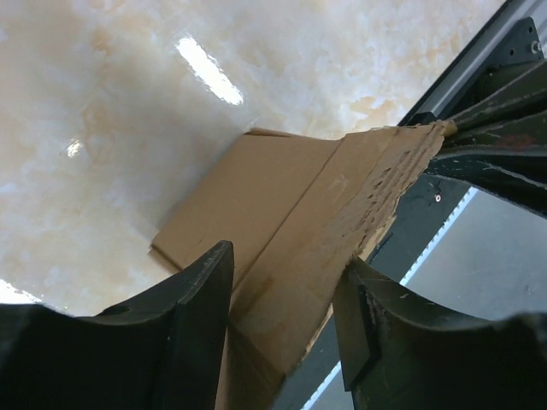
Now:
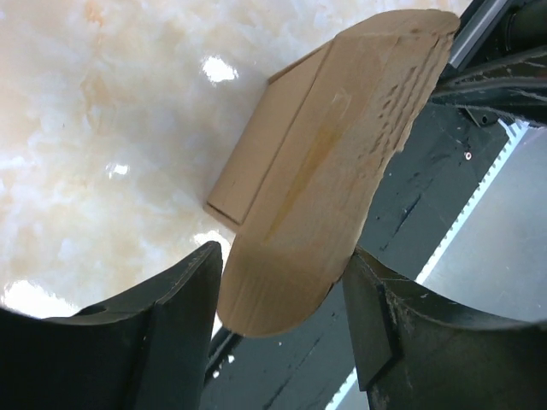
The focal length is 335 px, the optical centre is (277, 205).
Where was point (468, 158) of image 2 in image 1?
[438, 200]
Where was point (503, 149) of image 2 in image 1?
[467, 192]
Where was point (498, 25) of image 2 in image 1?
[476, 81]
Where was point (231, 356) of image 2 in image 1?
hidden
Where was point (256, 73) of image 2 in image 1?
[255, 111]
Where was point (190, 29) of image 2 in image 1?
[197, 64]
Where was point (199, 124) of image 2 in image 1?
[197, 158]
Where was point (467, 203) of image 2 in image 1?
[432, 239]
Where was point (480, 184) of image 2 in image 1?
[445, 222]
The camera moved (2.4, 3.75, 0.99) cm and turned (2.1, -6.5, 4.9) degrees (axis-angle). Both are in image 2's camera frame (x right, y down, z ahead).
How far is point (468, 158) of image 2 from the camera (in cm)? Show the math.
In image 1: (438, 200)
Lens distortion: small
Corrected for the turn = (438, 200) rotated by (-2.1, 6.5, -4.9) degrees = (487, 196)
Disparity in y = 196 − 158 = 38 px
Pixels from centre = 196 − 205 = -9 px
Depth = (focal length × move down − pixels from centre × move ahead) ÷ disparity = (335 × 3.75 − (-9) × 0.99) ÷ 38 = (1256.25 − (-8.91)) ÷ 38 = 1265.16 ÷ 38 = 33.3 cm
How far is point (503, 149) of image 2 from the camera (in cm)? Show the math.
In image 1: (467, 192)
Lens distortion: small
Corrected for the turn = (467, 192) rotated by (-2.1, 6.5, -4.9) degrees = (519, 185)
Disparity in y = 185 − 149 = 36 px
Pixels from centre = 185 − 205 = -20 px
Depth = (focal length × move down − pixels from centre × move ahead) ÷ disparity = (335 × 3.75 − (-20) × 0.99) ÷ 36 = (1256.25 − (-19.8)) ÷ 36 = 1276.05 ÷ 36 = 35.4 cm
